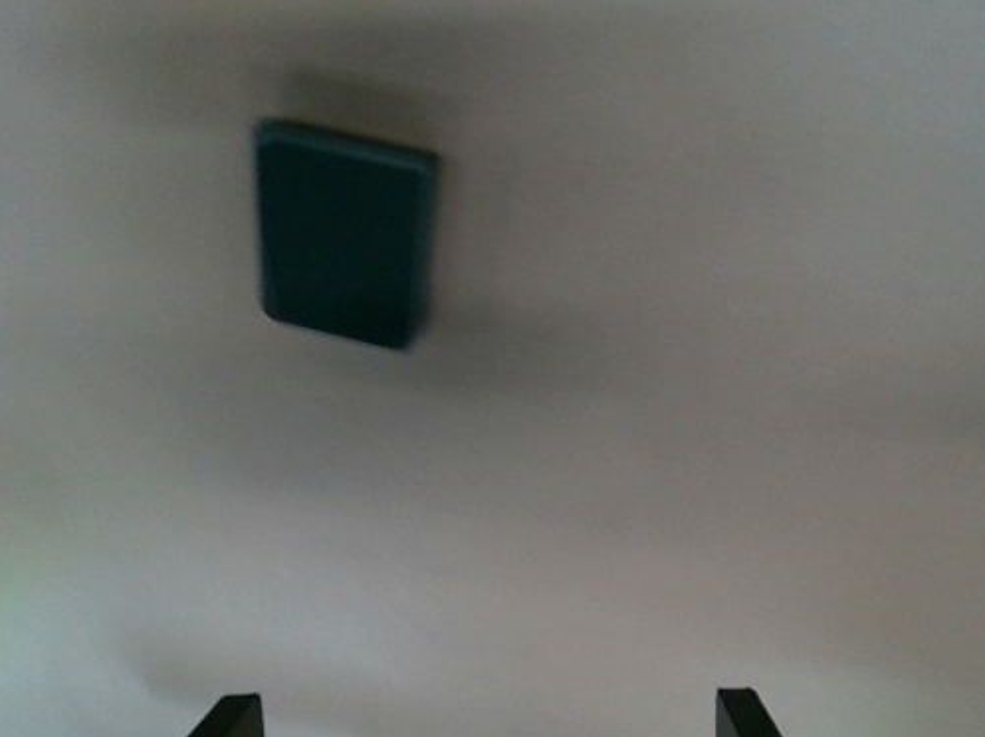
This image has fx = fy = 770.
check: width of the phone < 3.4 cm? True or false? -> False
